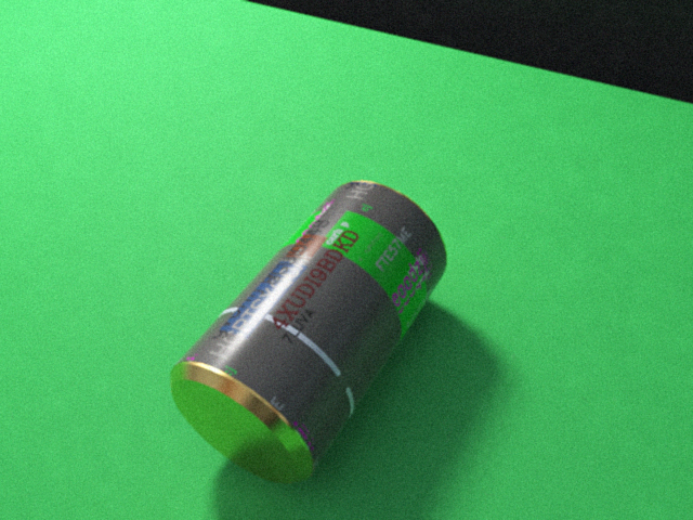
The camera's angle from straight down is 48°.
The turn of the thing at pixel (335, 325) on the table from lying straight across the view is 59°.
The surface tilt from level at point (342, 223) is 2°.
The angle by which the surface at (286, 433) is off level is 70°.
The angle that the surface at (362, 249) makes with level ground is 26°.
